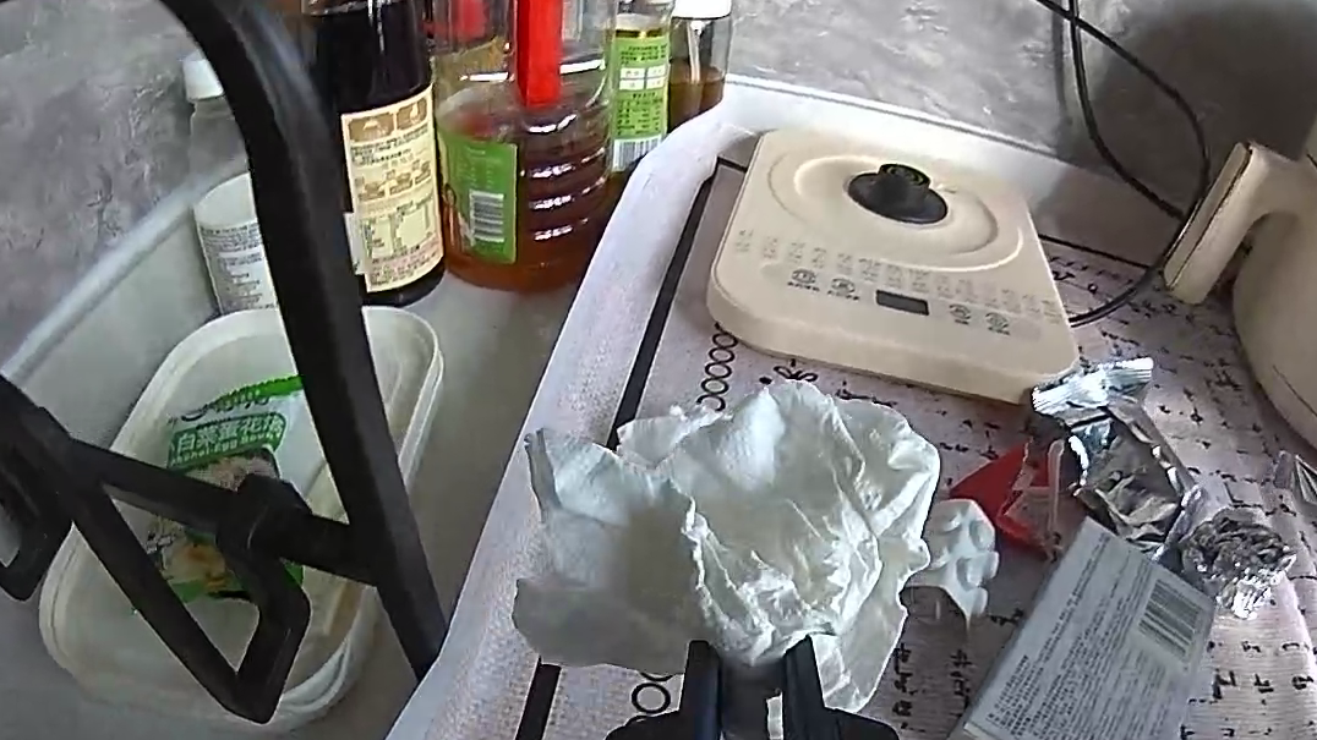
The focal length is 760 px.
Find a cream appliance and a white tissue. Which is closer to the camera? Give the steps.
Cream appliance: at (883, 261), depth ≈ 34.9 cm
White tissue: at (760, 525), depth ≈ 13.1 cm
Depths: 13.1 < 34.9
Closer to the camera: white tissue
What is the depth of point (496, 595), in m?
0.20
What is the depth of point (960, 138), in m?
0.45
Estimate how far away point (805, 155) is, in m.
0.42
